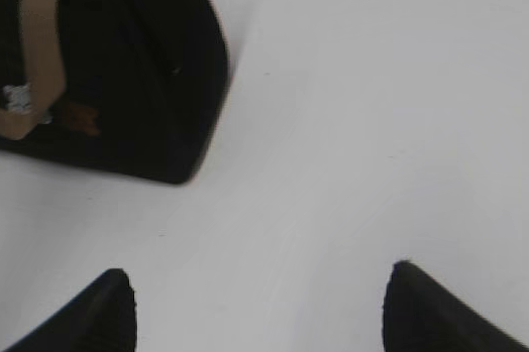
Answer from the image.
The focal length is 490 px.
1. To center the gripper on the bag at x=143, y=89, go left or right? Use a full sentence.
With the gripper as reference, the bag at x=143, y=89 sits to the left.
2. how far do the fingers have to go forward to get to the bag at x=143, y=89
Use a full sentence.
To be level with the bag at x=143, y=89, the gripper must still advance 27.2 cm.
